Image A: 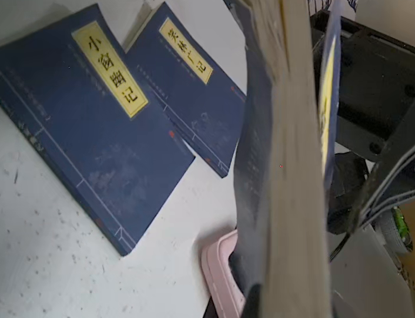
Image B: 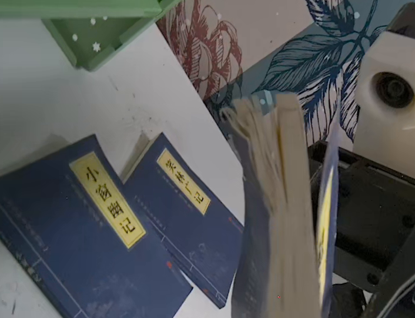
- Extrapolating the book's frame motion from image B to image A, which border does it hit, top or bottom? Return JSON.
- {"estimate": "top"}
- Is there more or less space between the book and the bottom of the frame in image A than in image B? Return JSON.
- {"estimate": "more"}
